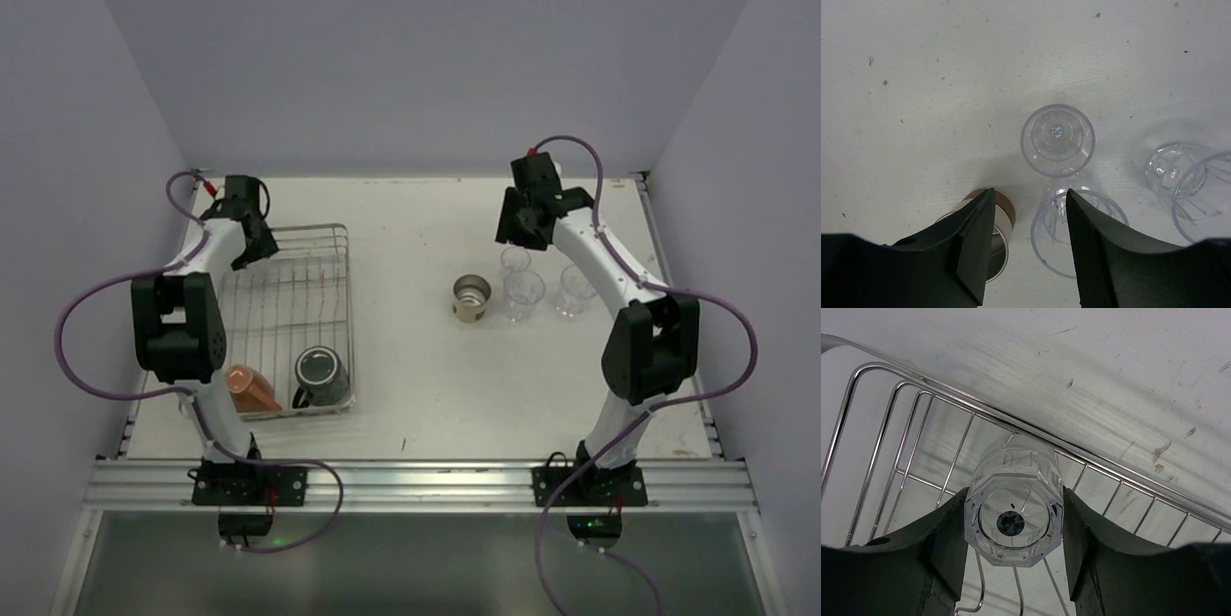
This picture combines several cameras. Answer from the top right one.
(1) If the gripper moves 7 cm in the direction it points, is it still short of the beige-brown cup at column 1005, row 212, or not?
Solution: No
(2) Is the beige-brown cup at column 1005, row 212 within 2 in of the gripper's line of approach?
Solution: No
